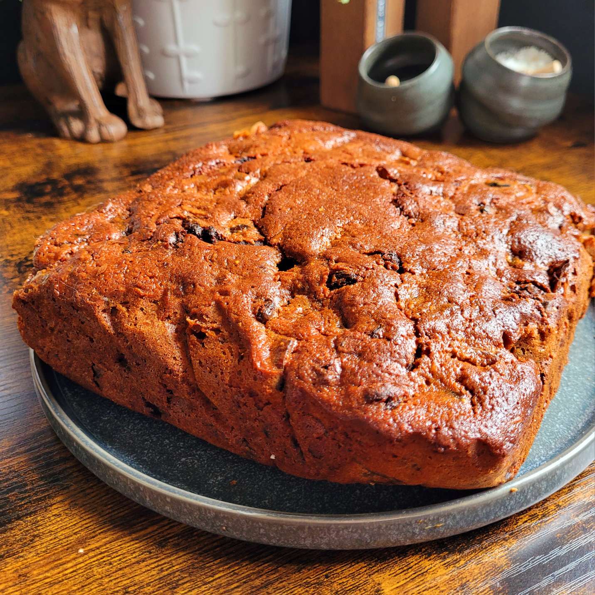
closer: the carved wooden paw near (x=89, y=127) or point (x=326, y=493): point (x=326, y=493)
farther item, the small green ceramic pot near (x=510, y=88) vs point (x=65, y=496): the small green ceramic pot near (x=510, y=88)
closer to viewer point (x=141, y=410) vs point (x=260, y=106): point (x=141, y=410)
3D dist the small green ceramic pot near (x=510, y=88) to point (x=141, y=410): 32.6 centimeters
